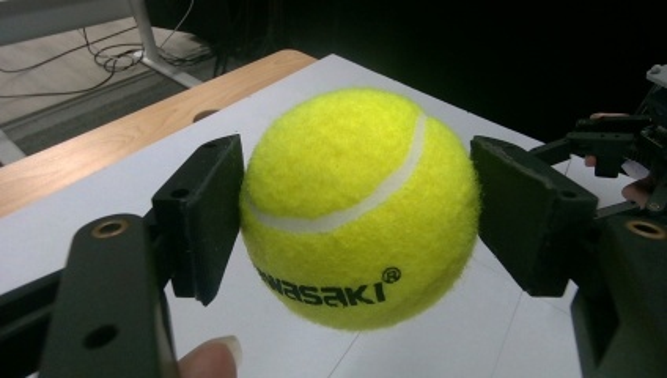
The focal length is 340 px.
**For this image, determine the depth of the ball seen at [361, 207]. (Unit: cm)**
Approx. 6.4cm.

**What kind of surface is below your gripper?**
It's a wooden table that is mostly covered by a white sheet.

**nearer the camera? the surface at [290, 255] or the surface at [55, 260]**
The surface at [290, 255].

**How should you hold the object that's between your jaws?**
Grip it on opposite sides with gentle, even pressure so that it doesn't slip out or get squashed.

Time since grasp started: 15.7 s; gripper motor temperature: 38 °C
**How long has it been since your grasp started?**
It has been 15.7 s since the grasp started.

**How far back from the lens is the surface at [120, 270], in cm?**
Approx. 6.1cm.

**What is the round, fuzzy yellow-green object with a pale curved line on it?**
A tennis ball

